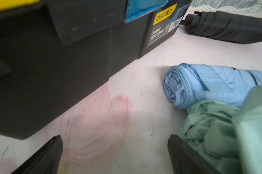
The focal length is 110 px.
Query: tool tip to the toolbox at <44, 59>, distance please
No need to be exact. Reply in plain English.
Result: Measured at the fingertips, my distance to the toolbox at <44, 59> is 81 millimeters.
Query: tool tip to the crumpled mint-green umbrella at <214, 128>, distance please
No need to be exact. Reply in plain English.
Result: Measured at the fingertips, my distance to the crumpled mint-green umbrella at <214, 128> is 82 millimeters.
